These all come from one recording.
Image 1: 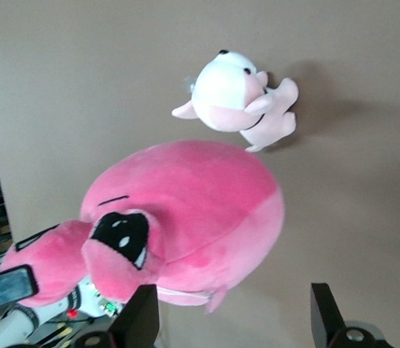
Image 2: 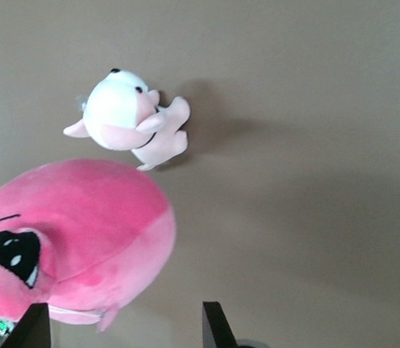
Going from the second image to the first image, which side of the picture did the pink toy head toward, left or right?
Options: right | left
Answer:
right
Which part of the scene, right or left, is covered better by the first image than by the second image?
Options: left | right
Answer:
left
